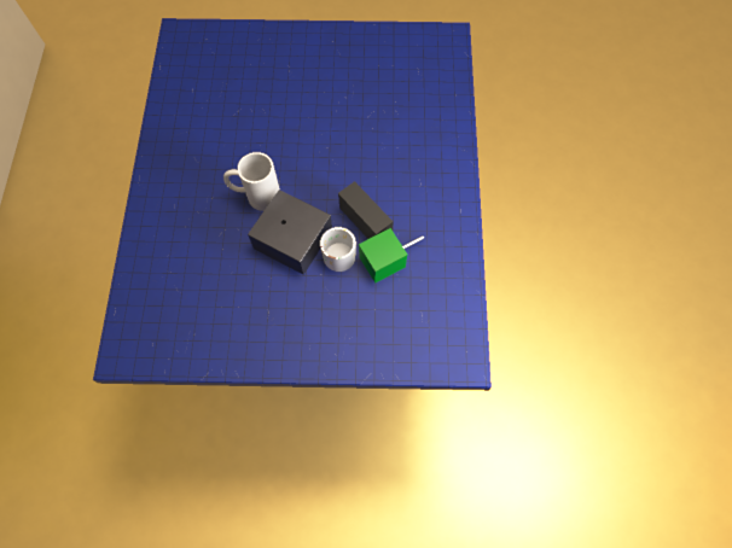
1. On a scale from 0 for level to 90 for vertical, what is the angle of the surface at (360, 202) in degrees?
around 0°
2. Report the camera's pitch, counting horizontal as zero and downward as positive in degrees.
around 67°
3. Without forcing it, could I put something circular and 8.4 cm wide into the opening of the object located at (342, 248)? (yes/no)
no
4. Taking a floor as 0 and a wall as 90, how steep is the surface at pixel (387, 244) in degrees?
around 0°
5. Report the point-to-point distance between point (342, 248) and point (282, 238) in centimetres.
around 12.5 cm
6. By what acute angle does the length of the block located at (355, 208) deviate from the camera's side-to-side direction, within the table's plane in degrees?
around 50°
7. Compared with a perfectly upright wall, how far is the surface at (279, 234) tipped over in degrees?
around 90°
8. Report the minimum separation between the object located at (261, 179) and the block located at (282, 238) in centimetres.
around 1.1 cm
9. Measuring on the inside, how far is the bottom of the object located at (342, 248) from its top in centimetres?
around 5.8 cm
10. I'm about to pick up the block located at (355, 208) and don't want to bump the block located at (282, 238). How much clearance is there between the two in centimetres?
around 4.2 cm
